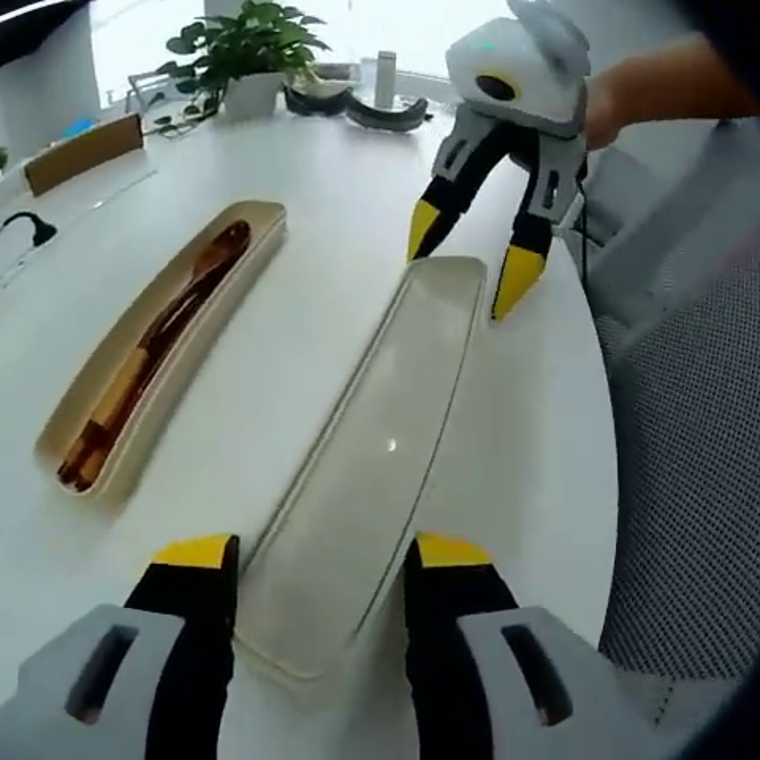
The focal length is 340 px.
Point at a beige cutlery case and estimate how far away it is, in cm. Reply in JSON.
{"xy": [108, 428], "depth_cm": 12.8}
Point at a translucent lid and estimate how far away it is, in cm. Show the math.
Location: (371, 475)
Endpoints: (315, 443), (423, 493)
Size in pixels = √((423 - 315)² + (493 - 443)²) = 119 px
Physical size ≈ 5.0 cm
Distance = focal length × physical size / size in pixels = 340 × 5.0 / 119 = 14.3 cm
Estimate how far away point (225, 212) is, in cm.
22.6
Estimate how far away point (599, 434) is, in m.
0.150
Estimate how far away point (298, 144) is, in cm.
43.0
